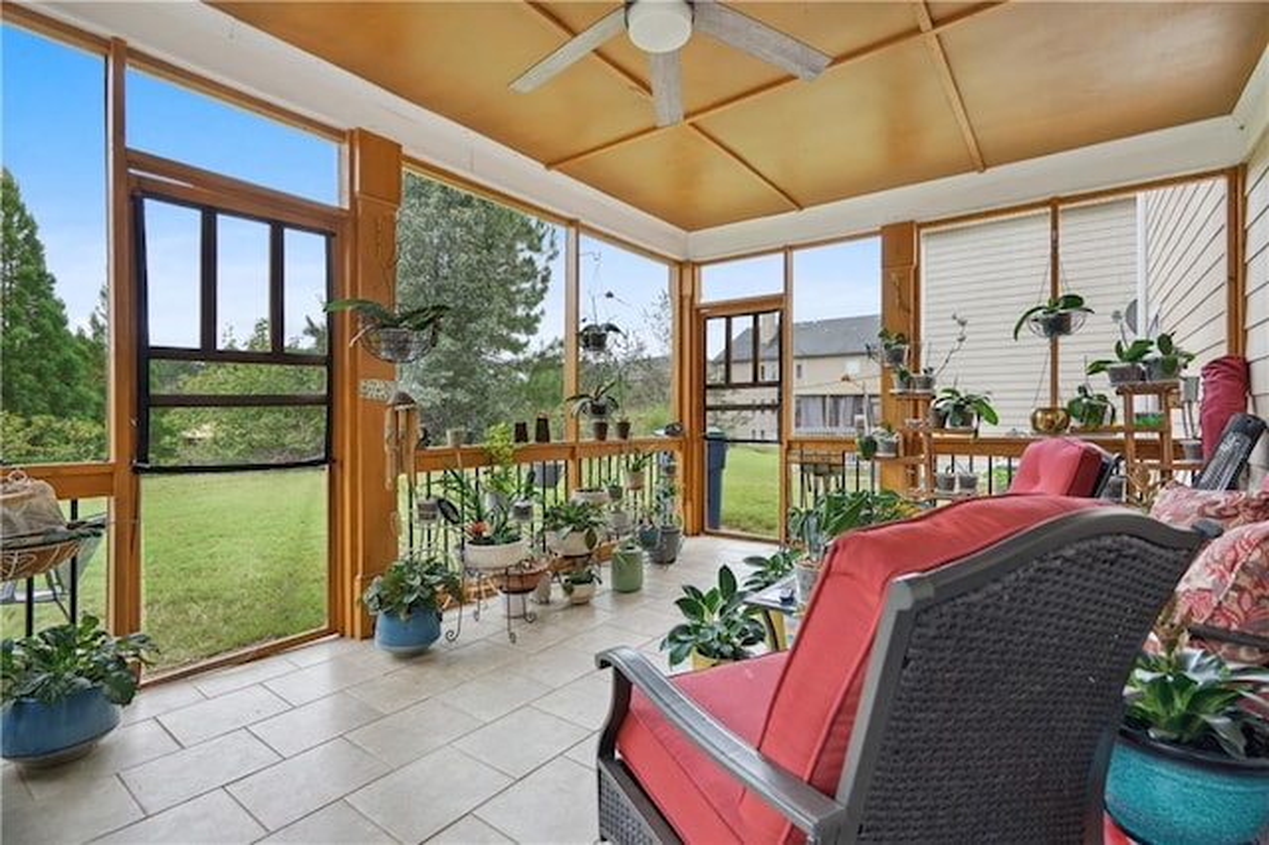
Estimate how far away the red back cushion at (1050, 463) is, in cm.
222.1
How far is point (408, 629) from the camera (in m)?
3.066
